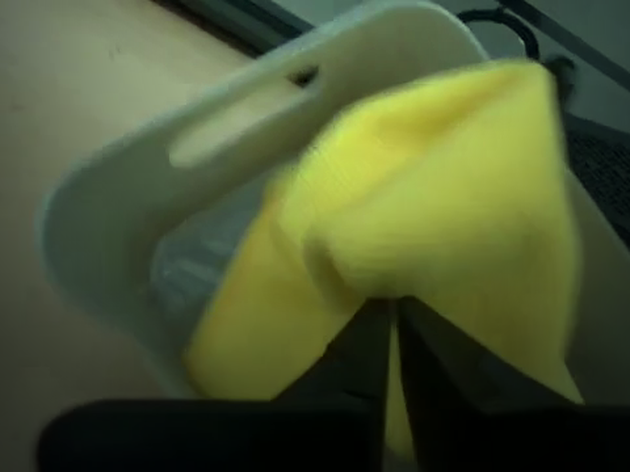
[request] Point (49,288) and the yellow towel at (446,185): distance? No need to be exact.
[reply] 6 inches
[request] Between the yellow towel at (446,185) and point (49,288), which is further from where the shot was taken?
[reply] Point (49,288)
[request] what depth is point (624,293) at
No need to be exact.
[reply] 6 inches
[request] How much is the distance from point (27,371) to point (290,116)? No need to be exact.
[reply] 5 inches
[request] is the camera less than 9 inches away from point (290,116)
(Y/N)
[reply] Y
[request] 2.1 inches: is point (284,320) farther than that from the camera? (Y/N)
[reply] Y
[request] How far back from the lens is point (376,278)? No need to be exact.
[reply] 4 inches
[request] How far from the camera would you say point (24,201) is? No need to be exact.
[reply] 7 inches
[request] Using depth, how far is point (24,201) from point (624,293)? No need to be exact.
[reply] 9 inches
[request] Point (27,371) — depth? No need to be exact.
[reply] 7 inches
